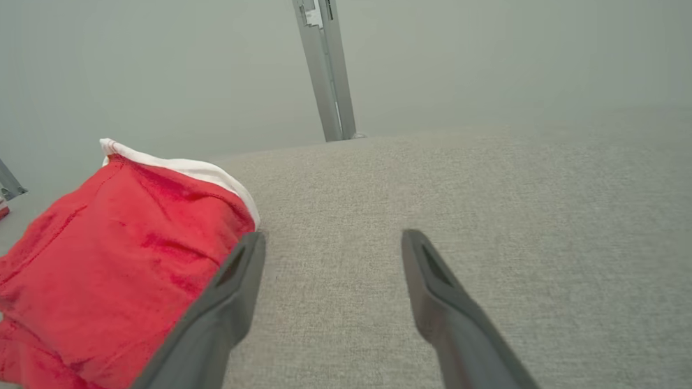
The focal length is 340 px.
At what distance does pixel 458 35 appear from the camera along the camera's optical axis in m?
0.580

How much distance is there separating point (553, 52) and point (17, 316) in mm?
707

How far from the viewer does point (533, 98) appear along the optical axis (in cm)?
61.5

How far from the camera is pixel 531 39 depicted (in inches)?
22.32

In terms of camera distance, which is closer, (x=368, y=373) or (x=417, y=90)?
(x=368, y=373)

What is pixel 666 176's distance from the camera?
265mm

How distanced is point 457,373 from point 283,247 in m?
0.203

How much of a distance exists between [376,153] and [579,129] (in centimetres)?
19.1

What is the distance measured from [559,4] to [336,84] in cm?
36.1

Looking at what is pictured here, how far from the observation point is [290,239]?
0.265m

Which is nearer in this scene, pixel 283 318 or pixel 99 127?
pixel 283 318

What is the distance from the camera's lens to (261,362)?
0.610 feet

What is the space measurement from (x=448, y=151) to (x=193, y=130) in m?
0.601

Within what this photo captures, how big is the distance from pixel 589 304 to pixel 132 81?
2.689 feet

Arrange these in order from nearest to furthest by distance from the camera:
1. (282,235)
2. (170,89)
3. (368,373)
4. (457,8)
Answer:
(368,373) < (282,235) < (457,8) < (170,89)

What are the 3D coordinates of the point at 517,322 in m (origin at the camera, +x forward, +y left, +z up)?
(0.184, -0.090, -0.068)

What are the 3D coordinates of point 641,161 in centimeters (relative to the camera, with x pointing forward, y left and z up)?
(28.5, -23.4, 2.6)

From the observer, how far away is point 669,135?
309 mm

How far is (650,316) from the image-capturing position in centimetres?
17.6

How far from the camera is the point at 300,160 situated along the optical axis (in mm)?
390

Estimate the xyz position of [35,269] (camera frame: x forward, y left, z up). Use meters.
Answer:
(0.169, 0.168, -0.041)

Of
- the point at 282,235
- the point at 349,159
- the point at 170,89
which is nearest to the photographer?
the point at 282,235

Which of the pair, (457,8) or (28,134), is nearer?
(457,8)
